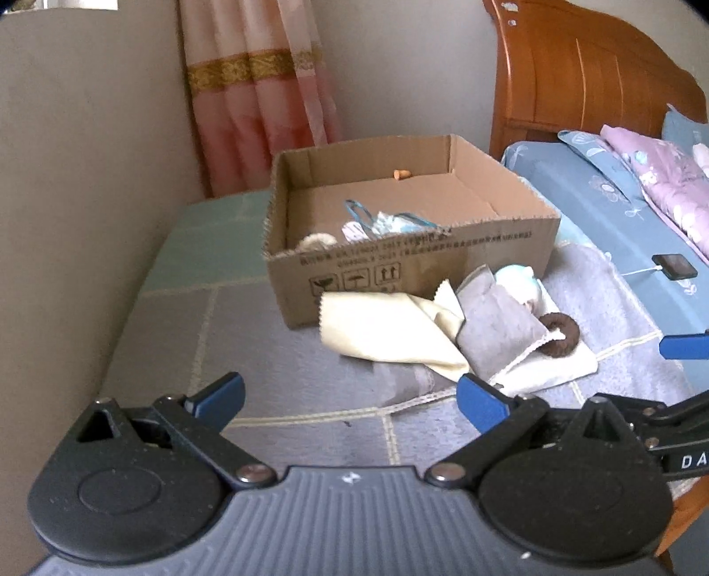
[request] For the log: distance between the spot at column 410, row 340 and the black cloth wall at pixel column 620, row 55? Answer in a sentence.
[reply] I can't answer that: there isn't a black cloth wall in the photo.
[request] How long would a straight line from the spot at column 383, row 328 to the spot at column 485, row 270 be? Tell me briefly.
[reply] Straight line: 9.9 cm.
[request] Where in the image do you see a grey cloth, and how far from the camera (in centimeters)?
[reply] column 496, row 323, 22.6 cm
